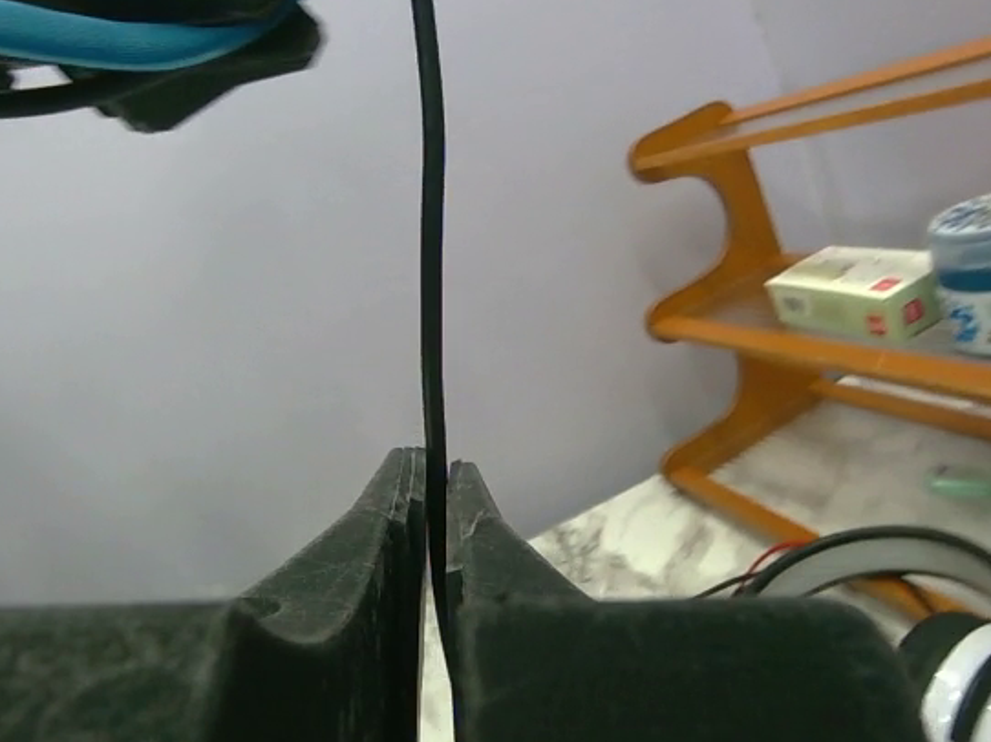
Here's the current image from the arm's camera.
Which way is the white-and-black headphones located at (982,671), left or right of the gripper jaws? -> Easy: right.
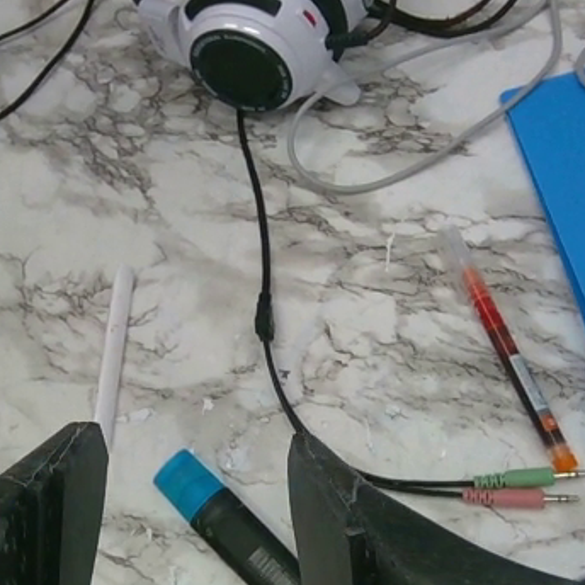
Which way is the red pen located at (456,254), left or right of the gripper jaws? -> Easy: right.
